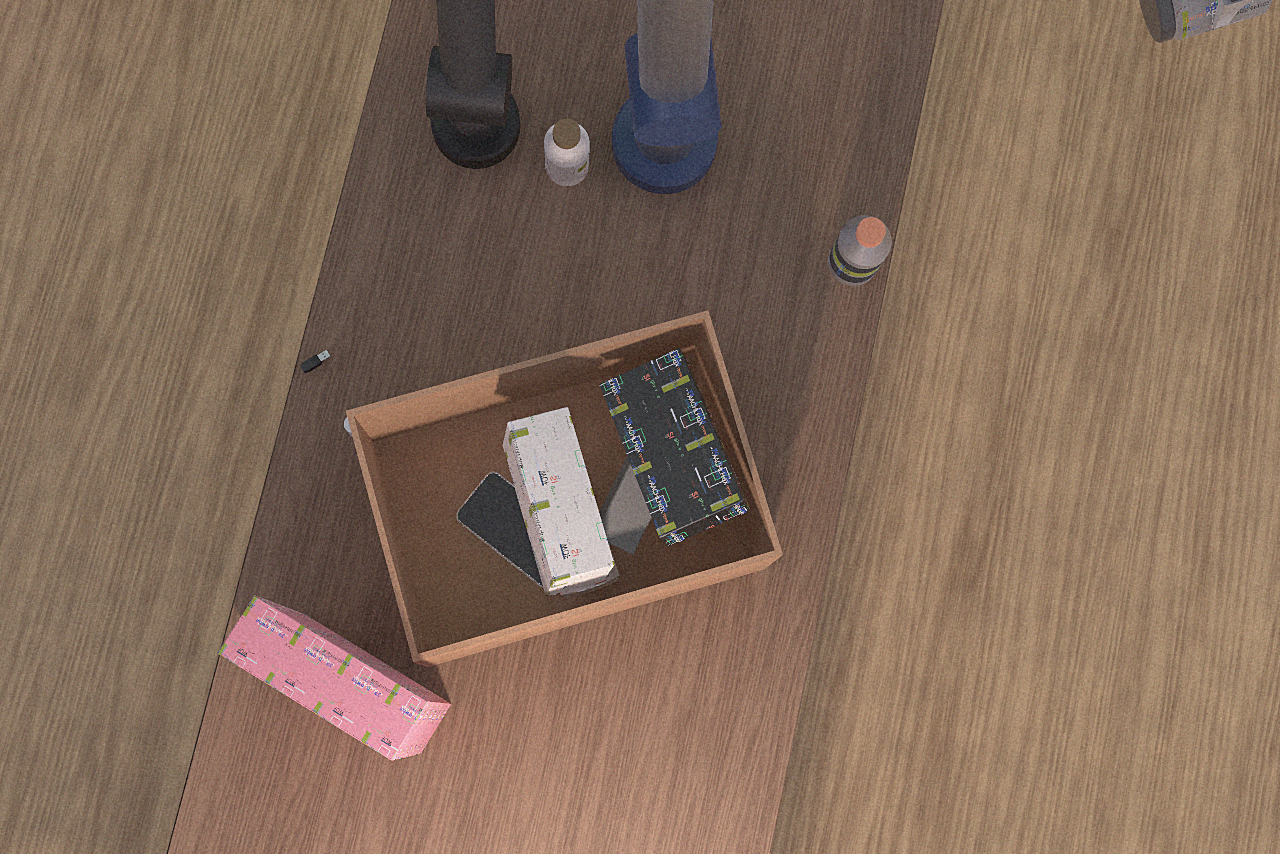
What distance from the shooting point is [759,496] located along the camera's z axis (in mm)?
1703

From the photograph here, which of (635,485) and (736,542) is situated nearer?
(635,485)

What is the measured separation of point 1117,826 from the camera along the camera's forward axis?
2.657 m

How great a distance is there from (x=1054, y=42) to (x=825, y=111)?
1080 millimetres

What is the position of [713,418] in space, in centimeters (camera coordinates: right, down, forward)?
(8.1, -0.9, 187.9)

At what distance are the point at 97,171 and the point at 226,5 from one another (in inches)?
13.81

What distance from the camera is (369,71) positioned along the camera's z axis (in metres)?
2.818

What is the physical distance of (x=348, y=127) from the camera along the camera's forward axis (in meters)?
2.801

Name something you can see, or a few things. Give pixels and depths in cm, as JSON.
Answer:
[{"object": "box", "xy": [557, 501], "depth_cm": 165.6}]

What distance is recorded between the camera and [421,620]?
6.021 feet

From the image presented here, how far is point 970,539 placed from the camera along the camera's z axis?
2.724 m

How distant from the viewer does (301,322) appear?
8.998ft

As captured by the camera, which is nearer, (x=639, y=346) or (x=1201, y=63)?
(x=639, y=346)

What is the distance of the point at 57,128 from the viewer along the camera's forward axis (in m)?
2.782

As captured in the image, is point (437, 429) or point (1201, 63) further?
point (1201, 63)

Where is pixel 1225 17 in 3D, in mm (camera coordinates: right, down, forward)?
(548, -384, 1591)

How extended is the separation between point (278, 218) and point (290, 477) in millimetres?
1015

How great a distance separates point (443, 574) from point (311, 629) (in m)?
0.304
